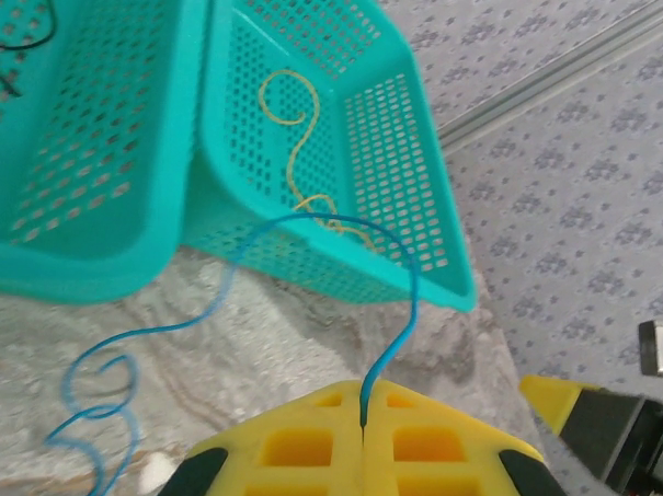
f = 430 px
Distance from the fingertips to the teal basket at (370,154): 16 in.
